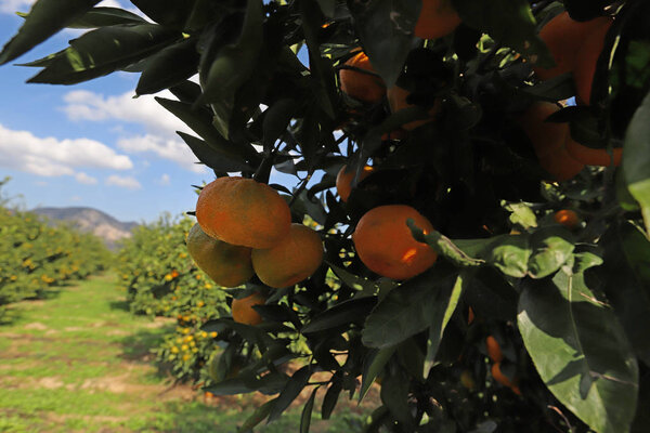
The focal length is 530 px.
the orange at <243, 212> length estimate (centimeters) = 7
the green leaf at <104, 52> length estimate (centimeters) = 9
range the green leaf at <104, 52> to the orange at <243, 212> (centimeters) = 13
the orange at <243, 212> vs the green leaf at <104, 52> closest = green leaf
